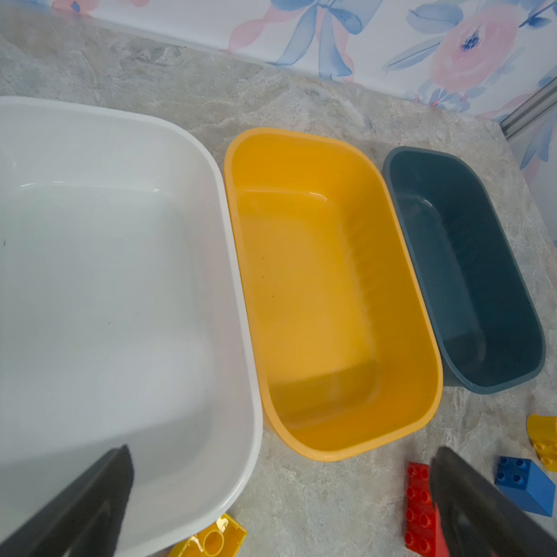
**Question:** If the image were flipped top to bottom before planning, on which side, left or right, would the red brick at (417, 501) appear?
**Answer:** right

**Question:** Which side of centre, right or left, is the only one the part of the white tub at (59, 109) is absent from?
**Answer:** right

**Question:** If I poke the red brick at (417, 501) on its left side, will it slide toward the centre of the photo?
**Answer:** no

